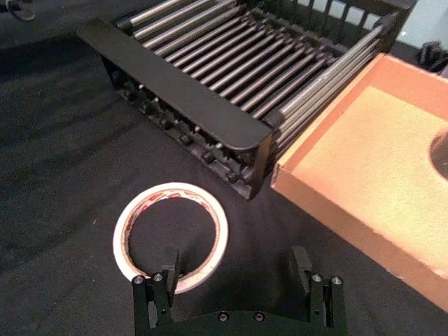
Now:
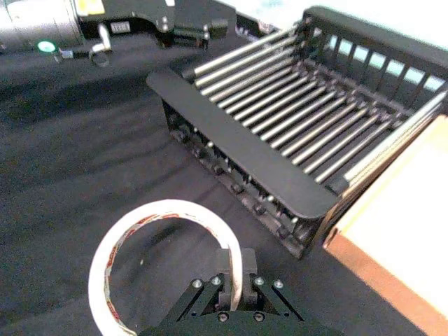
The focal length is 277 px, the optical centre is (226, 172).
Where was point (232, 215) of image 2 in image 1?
[183, 167]
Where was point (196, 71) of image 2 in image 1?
[132, 20]
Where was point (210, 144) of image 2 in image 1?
[156, 99]
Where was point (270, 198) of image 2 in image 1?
[218, 145]
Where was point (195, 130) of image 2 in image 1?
[141, 86]
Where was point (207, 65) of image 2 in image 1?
[145, 14]
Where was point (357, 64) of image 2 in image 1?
[301, 9]
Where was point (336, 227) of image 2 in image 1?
[278, 163]
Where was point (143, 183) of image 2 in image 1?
[90, 144]
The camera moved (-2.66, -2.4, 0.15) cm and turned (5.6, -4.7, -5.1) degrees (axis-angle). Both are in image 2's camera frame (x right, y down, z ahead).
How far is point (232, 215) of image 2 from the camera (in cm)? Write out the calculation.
Same point in image 1: (183, 167)
Lens distortion: small
With the camera's turn undone = (183, 167) rotated by (-5.6, 4.7, 5.1) degrees = (205, 191)
Parallax in x = 205 - 232 = -27 px
Pixels from centre = 205 - 226 = -21 px
Depth = (focal length * move right - pixels from centre * move ahead) / parallax = (277 * (-2.66) - (-21) * 0.15) / (-27) = (-736.82 - (-3.15)) / (-27) = -733.67 / (-27) = 27.2 cm
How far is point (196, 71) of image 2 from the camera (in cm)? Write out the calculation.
Same point in image 1: (132, 20)
Lens distortion: small
With the camera's turn undone = (132, 20) rotated by (-5.6, 4.7, 5.1) degrees = (172, 50)
Parallax in x = 172 - 196 = -24 px
Pixels from centre = 172 - 226 = -54 px
Depth = (focal length * move right - pixels from centre * move ahead) / parallax = (277 * (-2.66) - (-54) * 0.15) / (-24) = (-736.82 - (-8.1)) / (-24) = -728.72 / (-24) = 30.4 cm
